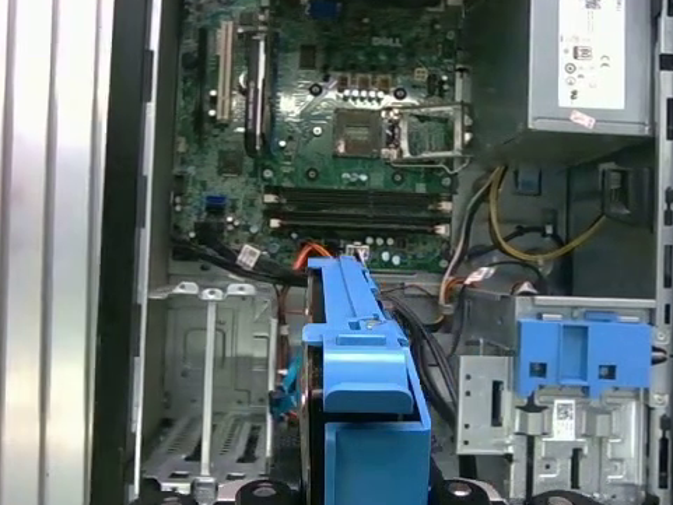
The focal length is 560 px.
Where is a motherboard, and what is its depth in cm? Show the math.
Location: (323, 118)
Opposite edges: (177, 124), (465, 135)
Size in the image = sqrt((465 - 177)**2 + (135 - 124)**2) = 288 px
Real size ~ 24.8 cm
Depth = focal length * real size / size in the image = 560 * 24.8 / 288 = 48.2 cm
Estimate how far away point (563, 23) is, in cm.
35.3
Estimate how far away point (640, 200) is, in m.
0.35
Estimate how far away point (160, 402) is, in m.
0.47
